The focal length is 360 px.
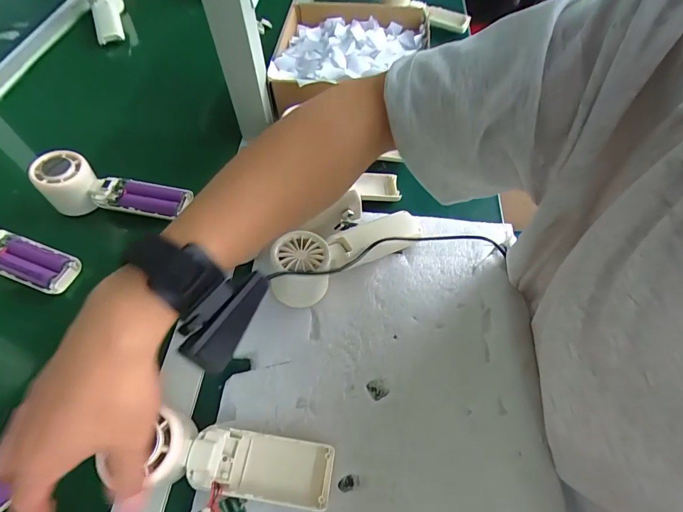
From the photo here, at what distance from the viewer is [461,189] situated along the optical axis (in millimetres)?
297

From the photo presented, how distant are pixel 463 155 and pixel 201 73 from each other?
0.916m

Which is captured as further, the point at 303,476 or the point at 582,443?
the point at 303,476

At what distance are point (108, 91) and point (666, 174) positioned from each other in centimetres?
86.8

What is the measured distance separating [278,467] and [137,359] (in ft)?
0.496

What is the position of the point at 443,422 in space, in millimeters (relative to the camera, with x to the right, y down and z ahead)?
(86, 140, 302)

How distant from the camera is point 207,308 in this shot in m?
0.225

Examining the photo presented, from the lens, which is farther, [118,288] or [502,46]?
[502,46]

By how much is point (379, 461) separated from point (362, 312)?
0.419 feet

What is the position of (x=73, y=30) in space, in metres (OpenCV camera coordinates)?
(-0.461, -0.388, 0.618)

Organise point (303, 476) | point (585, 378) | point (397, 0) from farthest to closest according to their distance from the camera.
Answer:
point (397, 0) → point (303, 476) → point (585, 378)

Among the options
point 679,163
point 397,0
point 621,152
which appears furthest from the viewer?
point 397,0

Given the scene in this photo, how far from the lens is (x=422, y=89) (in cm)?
23.7

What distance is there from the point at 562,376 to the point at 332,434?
0.182 metres

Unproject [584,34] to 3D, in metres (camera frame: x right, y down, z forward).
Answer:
(0.130, -0.119, 0.192)

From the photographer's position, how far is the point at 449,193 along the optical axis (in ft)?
1.011

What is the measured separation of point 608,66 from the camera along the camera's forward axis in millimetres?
186

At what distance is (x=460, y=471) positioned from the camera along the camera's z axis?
0.924ft

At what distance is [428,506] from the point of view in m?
0.271

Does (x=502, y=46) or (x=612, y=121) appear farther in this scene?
(x=502, y=46)

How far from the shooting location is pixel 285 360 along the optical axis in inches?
12.94

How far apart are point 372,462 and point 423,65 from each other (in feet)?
0.986

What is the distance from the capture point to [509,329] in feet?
1.113
